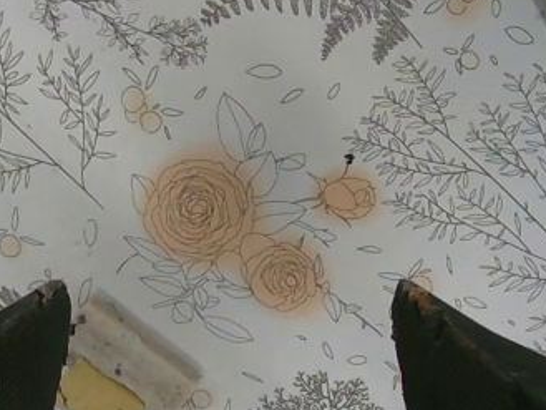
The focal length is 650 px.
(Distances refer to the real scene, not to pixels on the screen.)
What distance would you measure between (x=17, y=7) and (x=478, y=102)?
6.76 inches

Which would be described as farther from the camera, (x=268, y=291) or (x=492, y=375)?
(x=268, y=291)

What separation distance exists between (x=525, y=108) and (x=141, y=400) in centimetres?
18.1

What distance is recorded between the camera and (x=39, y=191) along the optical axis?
0.248 meters

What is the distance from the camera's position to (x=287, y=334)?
257 millimetres

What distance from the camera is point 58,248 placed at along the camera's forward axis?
25.2 centimetres

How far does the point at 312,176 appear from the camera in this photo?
24.5 centimetres

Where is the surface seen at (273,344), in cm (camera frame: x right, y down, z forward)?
(0.0, 5.5, 25.8)

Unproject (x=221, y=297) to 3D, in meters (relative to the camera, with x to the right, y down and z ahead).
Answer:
(-0.020, 0.036, 0.254)

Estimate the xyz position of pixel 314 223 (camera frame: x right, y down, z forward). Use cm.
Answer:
(1.5, 0.7, 24.8)

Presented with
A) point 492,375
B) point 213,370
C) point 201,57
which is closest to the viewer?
point 492,375

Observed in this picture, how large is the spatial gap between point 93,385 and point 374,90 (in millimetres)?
155

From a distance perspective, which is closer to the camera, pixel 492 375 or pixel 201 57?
pixel 492 375

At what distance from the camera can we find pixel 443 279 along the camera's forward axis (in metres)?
0.251

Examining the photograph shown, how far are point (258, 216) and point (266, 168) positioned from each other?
1.9 cm

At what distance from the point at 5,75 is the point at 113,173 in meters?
0.055

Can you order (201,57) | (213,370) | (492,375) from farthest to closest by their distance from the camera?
(213,370) > (201,57) > (492,375)

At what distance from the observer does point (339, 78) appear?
0.238 meters

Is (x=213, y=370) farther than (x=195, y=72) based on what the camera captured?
Yes

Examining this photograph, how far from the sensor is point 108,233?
251 mm

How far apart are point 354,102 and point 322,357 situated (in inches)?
3.93

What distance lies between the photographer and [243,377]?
0.260 meters

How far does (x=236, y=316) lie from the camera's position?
25.6cm
